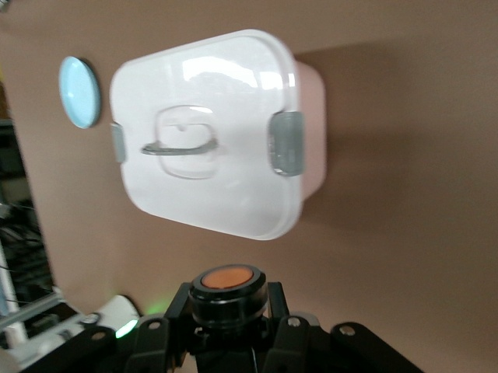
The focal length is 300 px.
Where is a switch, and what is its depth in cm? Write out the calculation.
Position in the image: (228, 291)
Endpoints: (189, 296), (267, 296)
Apparent size = 267 − 189 = 78 px
Real size ≈ 3.4 cm
Depth = focal length × real size ÷ apparent size = 300 × 3.4 ÷ 78 = 13.1 cm
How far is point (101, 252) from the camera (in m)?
1.008
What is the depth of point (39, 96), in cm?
102.0
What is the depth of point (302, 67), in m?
0.368
